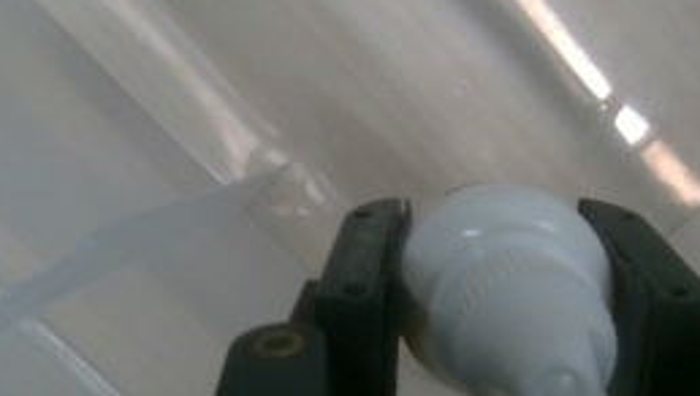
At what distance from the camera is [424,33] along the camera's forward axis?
164 millimetres

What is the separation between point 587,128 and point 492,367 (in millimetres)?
115

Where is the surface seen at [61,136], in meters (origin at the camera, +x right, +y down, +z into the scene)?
(-0.082, -0.018, 0.184)

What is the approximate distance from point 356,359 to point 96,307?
0.462 feet

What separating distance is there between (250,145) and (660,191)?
0.394 feet

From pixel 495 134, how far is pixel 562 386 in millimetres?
113

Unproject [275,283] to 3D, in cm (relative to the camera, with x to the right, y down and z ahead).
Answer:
(-2.2, 2.6, 18.3)

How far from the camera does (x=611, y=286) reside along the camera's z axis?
0.270ft

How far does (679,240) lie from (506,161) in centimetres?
5.7

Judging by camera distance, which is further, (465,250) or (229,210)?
(229,210)

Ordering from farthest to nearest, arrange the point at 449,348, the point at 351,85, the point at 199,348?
the point at 199,348 > the point at 351,85 > the point at 449,348

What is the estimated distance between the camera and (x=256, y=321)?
186 millimetres

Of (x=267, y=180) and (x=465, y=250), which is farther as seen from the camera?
(x=267, y=180)

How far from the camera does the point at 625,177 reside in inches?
6.39

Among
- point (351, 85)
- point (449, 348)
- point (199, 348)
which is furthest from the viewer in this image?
point (199, 348)

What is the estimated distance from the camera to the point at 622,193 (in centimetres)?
16.3

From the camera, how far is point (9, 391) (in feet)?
0.658

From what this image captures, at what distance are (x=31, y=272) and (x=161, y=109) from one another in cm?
6.5

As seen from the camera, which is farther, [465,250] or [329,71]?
[329,71]

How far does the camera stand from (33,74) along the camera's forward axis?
0.596ft

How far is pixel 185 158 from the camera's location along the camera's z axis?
7.08 inches

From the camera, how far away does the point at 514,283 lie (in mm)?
71

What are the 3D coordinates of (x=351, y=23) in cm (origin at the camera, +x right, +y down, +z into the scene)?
(0.1, -4.9, 16.6)
